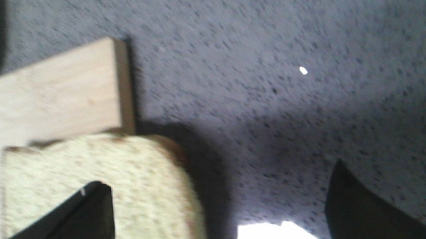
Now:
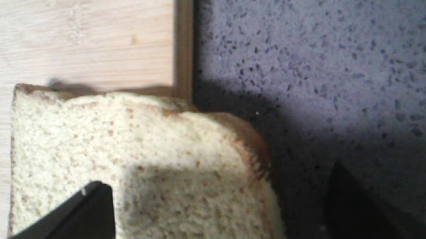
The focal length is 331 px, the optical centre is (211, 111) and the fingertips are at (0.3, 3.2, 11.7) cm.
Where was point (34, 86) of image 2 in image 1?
[18, 147]
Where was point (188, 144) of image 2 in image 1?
[131, 157]
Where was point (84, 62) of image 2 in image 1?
[54, 124]
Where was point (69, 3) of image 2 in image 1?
[41, 85]
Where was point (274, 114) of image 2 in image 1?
[189, 133]
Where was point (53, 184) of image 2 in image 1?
[37, 212]
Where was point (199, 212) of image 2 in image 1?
[143, 199]
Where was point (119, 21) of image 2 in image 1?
[78, 91]
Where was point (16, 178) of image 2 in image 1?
[7, 217]
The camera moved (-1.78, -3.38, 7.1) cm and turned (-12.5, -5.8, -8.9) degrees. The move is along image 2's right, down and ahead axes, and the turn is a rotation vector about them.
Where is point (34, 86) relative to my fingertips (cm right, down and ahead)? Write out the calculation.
Match in image 1: (18, 147)
Lens distortion: small
Without the rotation = (18, 147) rotated by (12.5, 5.8, 8.9) degrees = (61, 48)
Disparity in y = 48 − 86 = -38 px
Pixels from centre = 48 − 111 = -63 px
Depth = (focal length × move down − pixels from centre × move ahead) / disparity = (331 × (-3.38) − (-63) × 7.1) / (-38) = (-1118.78 − (-447.3)) / (-38) = -671.48 / (-38) = 17.7 cm
Right of the camera ≈ -9.3 cm
Down from the camera ≈ -1.3 cm
From the fingertips = (right, down, depth) − fingertips = (-9.3, -1.3, 17.7) − (0.3, 3.2, 11.7) = (-9.6, -4.5, 6.0) cm
Between the fingers? no
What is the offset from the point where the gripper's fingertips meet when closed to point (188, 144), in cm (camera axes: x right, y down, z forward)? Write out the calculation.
Match in image 1: (131, 157)
Lens distortion: small
Without the rotation = (131, 157) rotated by (12.5, 5.8, 8.9) degrees = (165, 74)
Disparity in y = 74 − 144 = -70 px
Pixels from centre = 74 − 111 = -37 px
Depth = (focal length × move down − pixels from centre × move ahead) / disparity = (331 × (-3.38) − (-37) × 7.1) / (-70) = (-1118.78 − (-262.7)) / (-70) = -856.08 / (-70) = 12.2 cm
Right of the camera = (x − centre x) × depth / focal length = (188 − 211) × 12.2 / 331 = -0.8 cm
Down from the camera = (y − centre y) × depth / focal length = (144 − 111) × 12.2 / 331 = 1.2 cm
From the fingertips = (right, down, depth) − fingertips = (-0.8, 1.2, 12.2) − (0.3, 3.2, 11.7) = (-1.1, -2.0, 0.5) cm
Between the fingers? maybe
